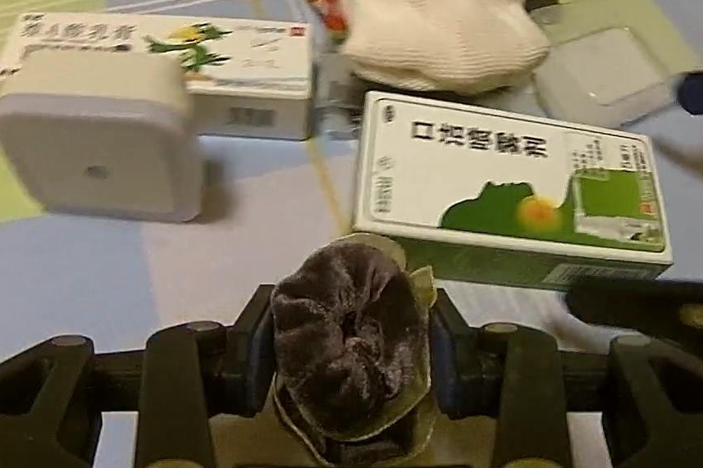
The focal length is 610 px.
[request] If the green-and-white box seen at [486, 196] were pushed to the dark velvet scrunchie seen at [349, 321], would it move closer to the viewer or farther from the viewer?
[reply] closer
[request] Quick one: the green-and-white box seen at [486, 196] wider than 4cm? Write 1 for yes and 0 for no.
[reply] 1
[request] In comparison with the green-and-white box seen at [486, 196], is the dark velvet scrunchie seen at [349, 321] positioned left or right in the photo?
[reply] left
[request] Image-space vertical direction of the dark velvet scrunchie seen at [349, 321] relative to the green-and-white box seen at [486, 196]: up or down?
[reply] down
